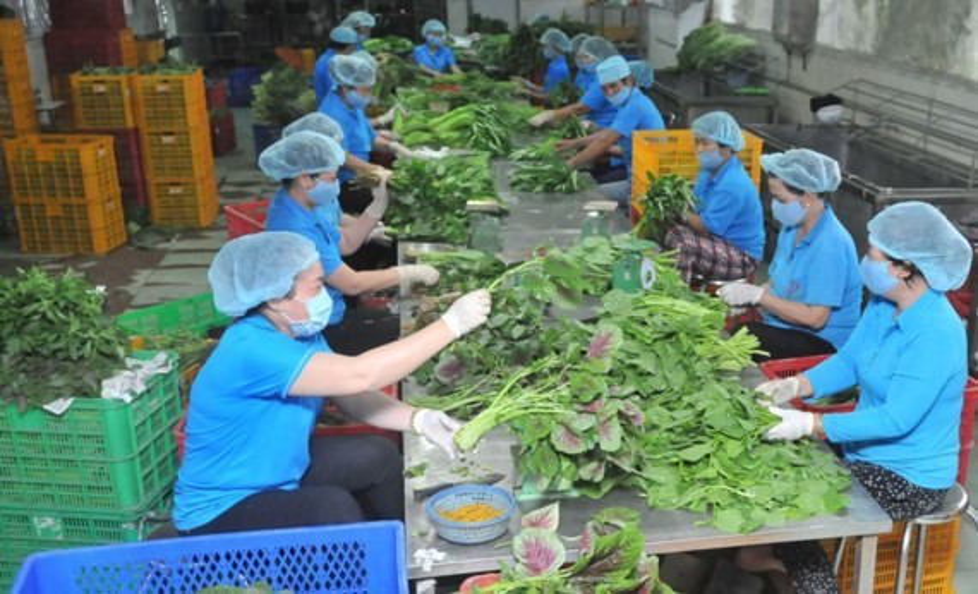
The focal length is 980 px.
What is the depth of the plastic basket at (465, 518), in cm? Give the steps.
Edge pixels: (424, 508), (515, 508)
True size: about 23.7 cm
Size in the image = 515 - 424 = 91 px
Distance = focal length * true size / size in the image = 980 * 23.7 / 91 = 255.2 cm
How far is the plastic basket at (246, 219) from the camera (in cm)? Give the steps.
Edge pixels: (223, 210), (269, 203)
True size: about 26.3 cm
Size in the image = sqrt((269 - 223)^2 + (210 - 203)^2) = 47 px
Distance = focal length * true size / size in the image = 980 * 26.3 / 47 = 548.4 cm
